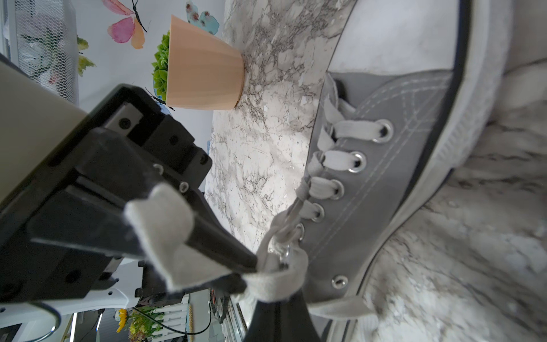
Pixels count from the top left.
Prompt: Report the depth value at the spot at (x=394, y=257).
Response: 11.7 centimetres

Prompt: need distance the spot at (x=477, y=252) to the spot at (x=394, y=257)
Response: 3.9 centimetres

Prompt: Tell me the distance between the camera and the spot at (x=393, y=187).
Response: 8.6 centimetres

